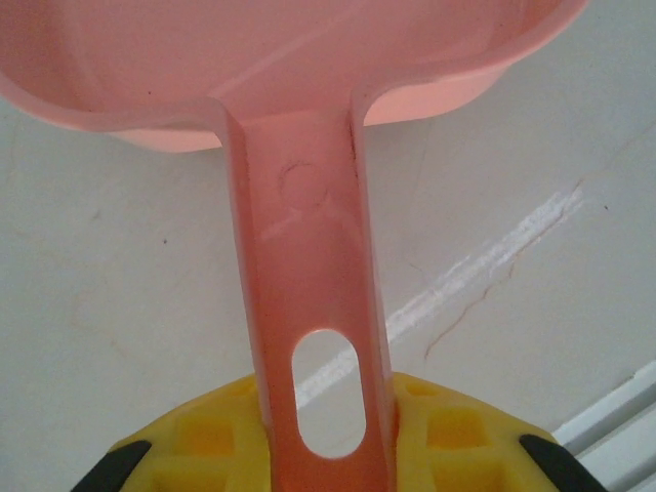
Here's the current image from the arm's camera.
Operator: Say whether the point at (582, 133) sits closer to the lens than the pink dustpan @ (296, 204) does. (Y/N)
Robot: N
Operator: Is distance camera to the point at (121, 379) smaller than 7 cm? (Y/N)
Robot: N
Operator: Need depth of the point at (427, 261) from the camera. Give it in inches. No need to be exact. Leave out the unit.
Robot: 6
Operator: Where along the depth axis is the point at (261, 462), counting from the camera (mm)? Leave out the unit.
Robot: 61
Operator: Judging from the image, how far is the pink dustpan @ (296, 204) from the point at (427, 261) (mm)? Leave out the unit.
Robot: 95
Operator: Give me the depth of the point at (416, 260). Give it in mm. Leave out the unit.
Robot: 162
